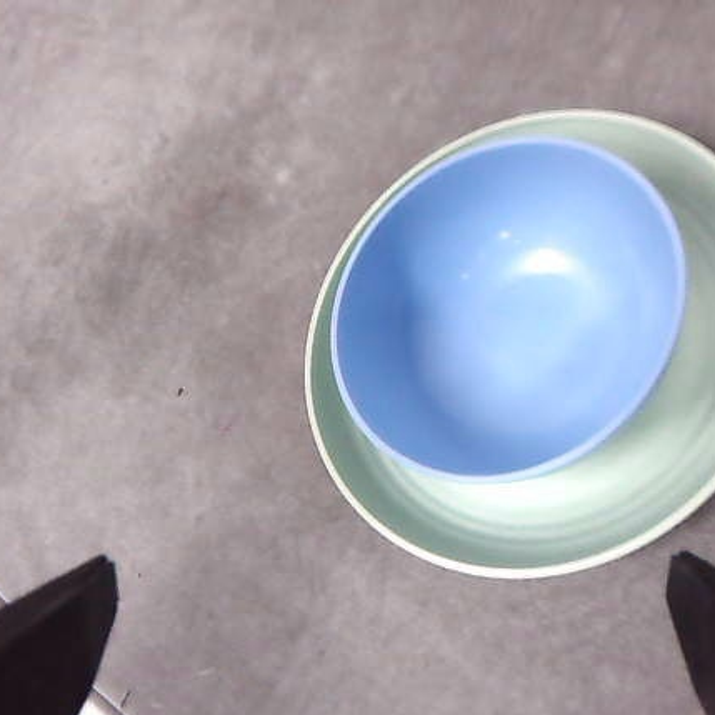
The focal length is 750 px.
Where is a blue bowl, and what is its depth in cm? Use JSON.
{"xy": [509, 299], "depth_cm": 33.9}
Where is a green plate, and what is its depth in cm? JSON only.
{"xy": [575, 517], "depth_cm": 29.7}
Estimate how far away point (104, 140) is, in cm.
52.3
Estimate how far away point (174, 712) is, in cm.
36.1
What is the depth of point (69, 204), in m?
0.52
